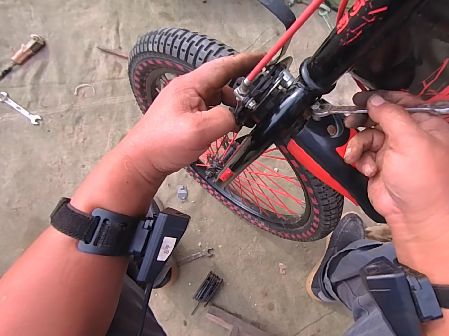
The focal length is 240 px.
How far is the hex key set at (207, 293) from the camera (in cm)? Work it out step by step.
Edge pixels: (218, 275), (191, 315)
True size ≈ 13.8 cm
Size in the image = √((218 − 191)² + (315 − 275)²) = 48 px
Distance = focal length × true size / size in the image = 240 × 13.8 / 48 = 69.0 cm
